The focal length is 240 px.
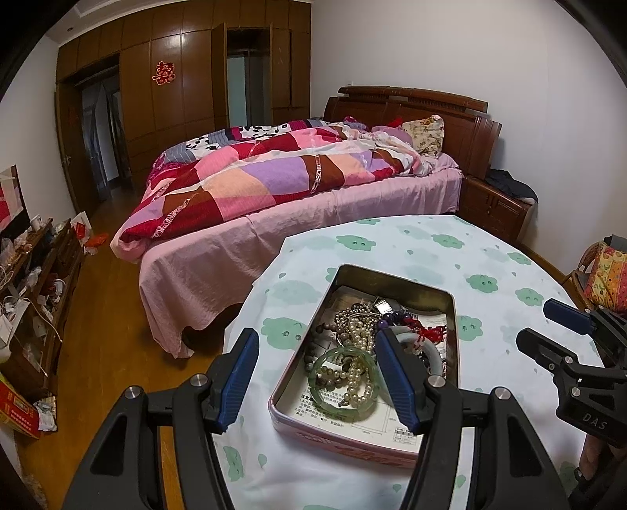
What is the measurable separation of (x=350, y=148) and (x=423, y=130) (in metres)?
0.789

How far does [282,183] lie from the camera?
857 mm

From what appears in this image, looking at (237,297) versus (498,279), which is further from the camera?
(237,297)

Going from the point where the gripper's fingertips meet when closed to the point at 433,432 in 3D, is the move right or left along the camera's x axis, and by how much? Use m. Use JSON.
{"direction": "right", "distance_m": 0.034}

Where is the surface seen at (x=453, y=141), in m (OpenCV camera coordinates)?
(1.035, -0.965, 1.409)

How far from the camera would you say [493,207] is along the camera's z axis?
1249mm

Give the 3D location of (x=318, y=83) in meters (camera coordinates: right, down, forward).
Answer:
(0.034, -2.638, 2.668)

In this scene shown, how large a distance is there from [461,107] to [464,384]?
6.589 feet

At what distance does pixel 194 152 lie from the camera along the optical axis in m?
1.318

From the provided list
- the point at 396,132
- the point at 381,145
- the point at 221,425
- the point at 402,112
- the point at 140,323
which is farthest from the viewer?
the point at 402,112

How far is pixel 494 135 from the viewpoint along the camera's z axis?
1158 mm

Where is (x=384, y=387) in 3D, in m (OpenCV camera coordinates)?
(0.064, 0.110, 0.201)

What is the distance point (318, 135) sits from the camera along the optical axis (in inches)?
48.82

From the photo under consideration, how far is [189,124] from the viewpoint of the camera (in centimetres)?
227.9

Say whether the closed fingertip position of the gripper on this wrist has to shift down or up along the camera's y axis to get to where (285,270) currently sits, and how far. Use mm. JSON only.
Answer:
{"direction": "up", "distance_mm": 35}

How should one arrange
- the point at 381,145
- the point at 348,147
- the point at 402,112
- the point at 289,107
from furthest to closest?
the point at 289,107 > the point at 402,112 > the point at 381,145 > the point at 348,147

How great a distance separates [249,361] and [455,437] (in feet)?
0.287

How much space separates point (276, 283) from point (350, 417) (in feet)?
0.664

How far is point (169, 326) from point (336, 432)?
30.95 inches

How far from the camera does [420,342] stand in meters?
0.214

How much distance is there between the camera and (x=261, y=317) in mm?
280

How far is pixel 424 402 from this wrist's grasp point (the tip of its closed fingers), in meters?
0.074

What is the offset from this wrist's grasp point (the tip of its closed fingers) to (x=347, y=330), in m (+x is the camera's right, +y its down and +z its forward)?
(0.033, 0.028, 0.116)

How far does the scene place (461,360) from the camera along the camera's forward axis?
0.761 feet

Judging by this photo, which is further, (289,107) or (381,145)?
(289,107)

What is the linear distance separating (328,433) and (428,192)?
1387mm

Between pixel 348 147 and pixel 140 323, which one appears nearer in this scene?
pixel 140 323
